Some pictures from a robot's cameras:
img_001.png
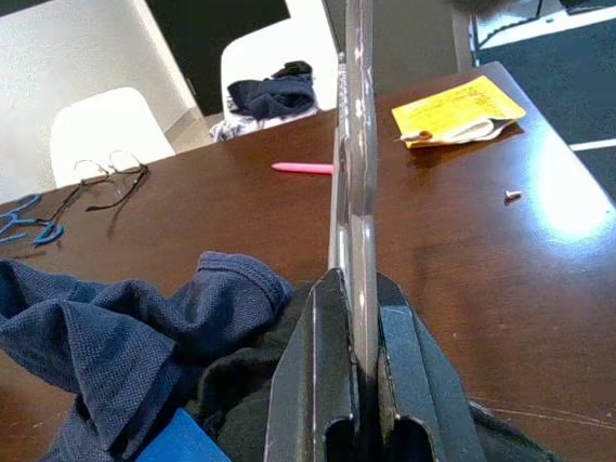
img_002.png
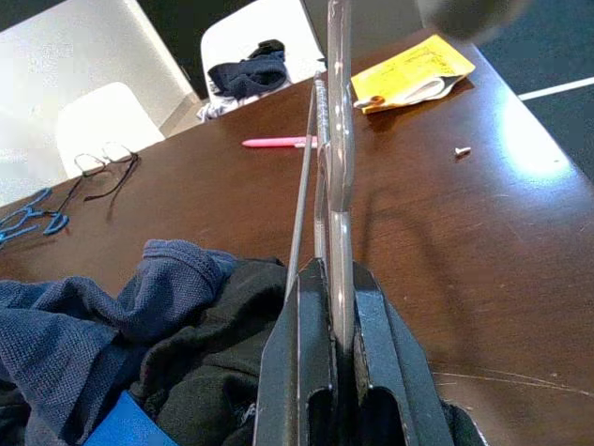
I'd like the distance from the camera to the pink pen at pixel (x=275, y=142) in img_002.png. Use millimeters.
around 487mm
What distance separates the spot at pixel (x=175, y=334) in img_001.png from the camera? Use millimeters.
around 222mm
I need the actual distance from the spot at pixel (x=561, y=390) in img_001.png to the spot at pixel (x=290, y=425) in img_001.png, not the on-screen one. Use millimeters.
around 226mm
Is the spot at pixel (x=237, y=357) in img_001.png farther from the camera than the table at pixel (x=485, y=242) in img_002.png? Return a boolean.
false
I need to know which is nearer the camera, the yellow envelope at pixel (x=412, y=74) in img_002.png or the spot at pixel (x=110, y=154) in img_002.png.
the yellow envelope at pixel (x=412, y=74) in img_002.png
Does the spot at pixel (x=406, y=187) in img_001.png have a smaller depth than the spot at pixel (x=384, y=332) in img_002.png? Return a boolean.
false
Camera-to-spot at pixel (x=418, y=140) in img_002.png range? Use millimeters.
around 366mm
